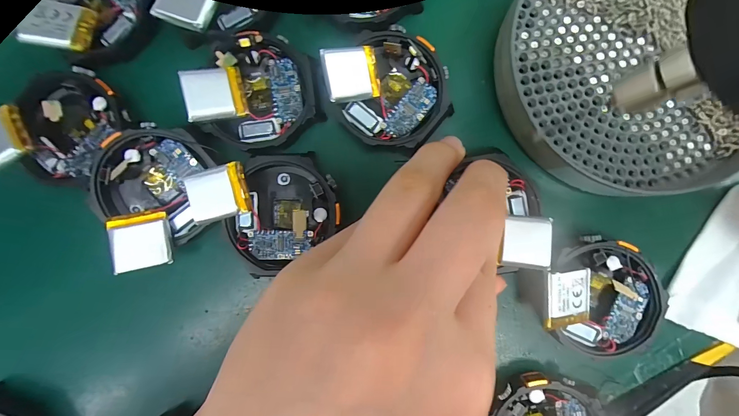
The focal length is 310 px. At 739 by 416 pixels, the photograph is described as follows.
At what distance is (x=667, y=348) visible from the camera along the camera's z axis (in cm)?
13.9

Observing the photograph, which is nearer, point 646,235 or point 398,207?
point 398,207

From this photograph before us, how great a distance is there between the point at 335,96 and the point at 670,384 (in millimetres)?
192

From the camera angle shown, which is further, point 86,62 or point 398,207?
point 86,62

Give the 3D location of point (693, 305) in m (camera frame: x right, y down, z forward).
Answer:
(0.141, 0.042, 0.136)

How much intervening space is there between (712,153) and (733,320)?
0.074 metres

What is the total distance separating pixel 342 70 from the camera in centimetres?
12.6

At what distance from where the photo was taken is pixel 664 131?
0.132 meters

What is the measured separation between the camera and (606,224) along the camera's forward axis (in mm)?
138

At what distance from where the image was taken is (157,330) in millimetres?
261

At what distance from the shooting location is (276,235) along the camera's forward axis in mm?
134

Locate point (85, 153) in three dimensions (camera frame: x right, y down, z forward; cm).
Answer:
(-12.2, -2.3, 13.3)

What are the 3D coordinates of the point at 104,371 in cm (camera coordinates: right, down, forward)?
(-17.8, 11.0, 20.9)

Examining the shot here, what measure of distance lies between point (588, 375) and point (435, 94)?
141 mm

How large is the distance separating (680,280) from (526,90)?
0.109m

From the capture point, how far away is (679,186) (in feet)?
0.429

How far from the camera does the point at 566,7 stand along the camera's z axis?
133 millimetres

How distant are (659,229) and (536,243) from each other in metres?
0.064

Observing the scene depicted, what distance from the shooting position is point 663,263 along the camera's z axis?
137 millimetres

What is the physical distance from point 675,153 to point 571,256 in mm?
63

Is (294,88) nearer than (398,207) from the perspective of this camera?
No
